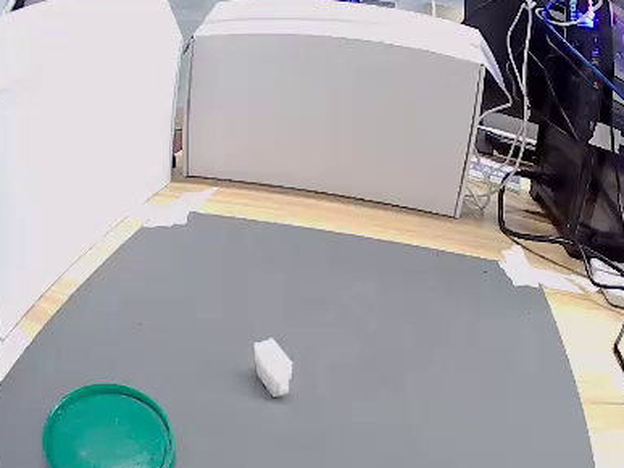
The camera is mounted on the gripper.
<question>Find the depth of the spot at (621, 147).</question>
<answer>~388 mm</answer>
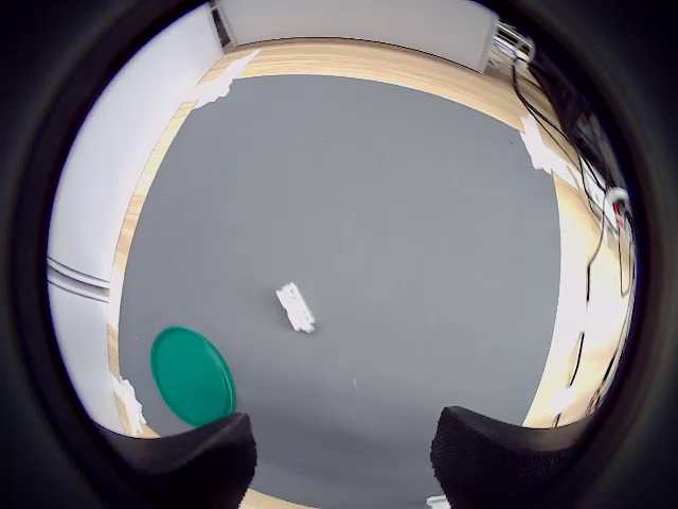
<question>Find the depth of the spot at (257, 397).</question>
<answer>~181 mm</answer>
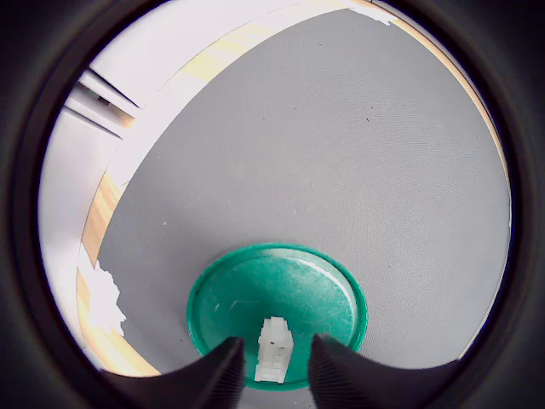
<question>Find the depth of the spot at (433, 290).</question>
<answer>~96 mm</answer>
